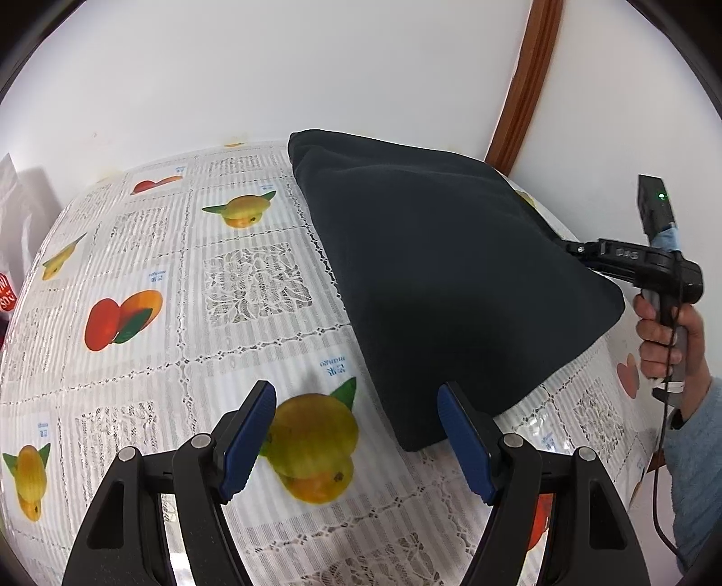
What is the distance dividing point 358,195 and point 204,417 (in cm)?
18.8

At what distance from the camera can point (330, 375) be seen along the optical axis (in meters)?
0.166

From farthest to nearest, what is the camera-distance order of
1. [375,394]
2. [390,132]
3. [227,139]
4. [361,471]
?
1. [390,132]
2. [227,139]
3. [375,394]
4. [361,471]

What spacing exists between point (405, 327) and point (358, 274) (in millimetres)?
44

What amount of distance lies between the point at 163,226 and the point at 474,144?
2.226 ft

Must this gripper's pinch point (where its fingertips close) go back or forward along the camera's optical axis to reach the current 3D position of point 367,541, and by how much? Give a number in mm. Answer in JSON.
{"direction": "back", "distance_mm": 24}

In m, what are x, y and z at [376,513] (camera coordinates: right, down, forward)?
(0.010, 0.105, 0.117)

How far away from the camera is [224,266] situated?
20.7 cm

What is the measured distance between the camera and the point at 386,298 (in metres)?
0.160

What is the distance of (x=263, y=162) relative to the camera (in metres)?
0.343

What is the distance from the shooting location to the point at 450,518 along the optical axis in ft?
0.386

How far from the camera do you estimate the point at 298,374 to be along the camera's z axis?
0.533ft

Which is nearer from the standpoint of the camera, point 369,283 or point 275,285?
point 369,283

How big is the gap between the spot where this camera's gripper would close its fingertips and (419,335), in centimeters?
4.5

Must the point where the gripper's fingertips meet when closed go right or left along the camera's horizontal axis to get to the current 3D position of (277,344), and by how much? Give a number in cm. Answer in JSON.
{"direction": "left", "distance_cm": 5.0}

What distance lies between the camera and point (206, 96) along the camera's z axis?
11.49 inches

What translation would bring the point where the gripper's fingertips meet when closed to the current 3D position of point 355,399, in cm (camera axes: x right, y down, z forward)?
(0.0, 1.7, 2.8)

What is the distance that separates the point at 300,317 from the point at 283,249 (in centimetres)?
7.3

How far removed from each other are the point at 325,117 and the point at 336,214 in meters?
0.352

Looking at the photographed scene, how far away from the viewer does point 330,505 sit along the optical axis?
11.7cm

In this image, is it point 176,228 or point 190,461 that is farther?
point 176,228

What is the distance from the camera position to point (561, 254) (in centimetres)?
19.6

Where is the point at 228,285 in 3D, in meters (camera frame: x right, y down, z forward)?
(-0.098, -0.020, 0.195)

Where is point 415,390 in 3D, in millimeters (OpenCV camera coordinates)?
(30, 40, 137)

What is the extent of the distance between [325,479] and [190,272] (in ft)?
0.611

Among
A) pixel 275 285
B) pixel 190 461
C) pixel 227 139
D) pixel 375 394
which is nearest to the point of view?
pixel 190 461
